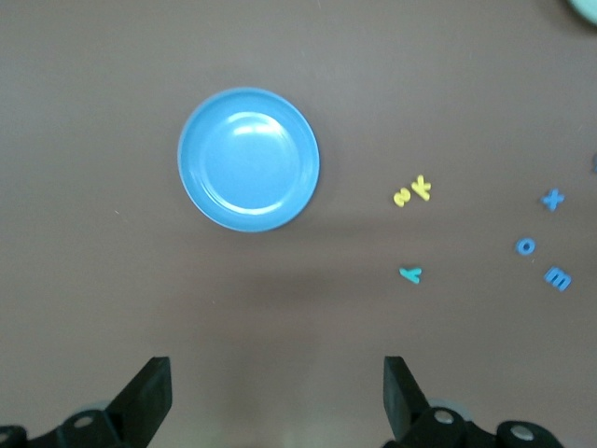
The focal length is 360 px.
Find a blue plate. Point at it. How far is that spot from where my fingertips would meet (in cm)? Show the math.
Where the fingertips would meet: pixel (278, 364), depth ≈ 16.4 cm
Blue plate: pixel (247, 147), depth ≈ 51.9 cm
Forward = object depth - fingertip depth = 51.9 - 16.4 = 35.5 cm
Right of the fingertips ≈ -6.7 cm
Down from the fingertips ≈ -17.9 cm
Distance = sqrt(forward^2 + right^2 + down^2) = sqrt(35.5^2 + (-6.7)^2 + (-17.9)^2) = 40.3 cm
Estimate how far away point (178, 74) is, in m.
0.502
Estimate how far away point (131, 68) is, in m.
0.501
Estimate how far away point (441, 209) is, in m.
0.542
